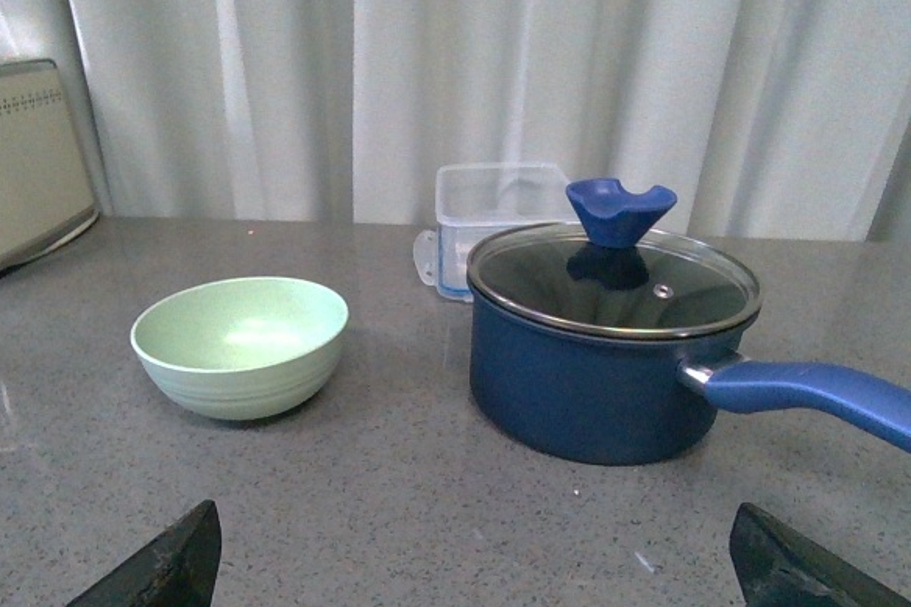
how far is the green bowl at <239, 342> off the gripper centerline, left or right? 0.132 m left.
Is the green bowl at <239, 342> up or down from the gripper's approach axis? Down.
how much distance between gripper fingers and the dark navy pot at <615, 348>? 0.231 m.
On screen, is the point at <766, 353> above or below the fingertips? Above.
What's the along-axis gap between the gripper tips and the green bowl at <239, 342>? 0.319 m.
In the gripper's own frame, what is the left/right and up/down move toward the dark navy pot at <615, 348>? 0.092 m right, then 0.072 m down.
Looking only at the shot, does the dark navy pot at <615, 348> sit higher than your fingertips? Yes.
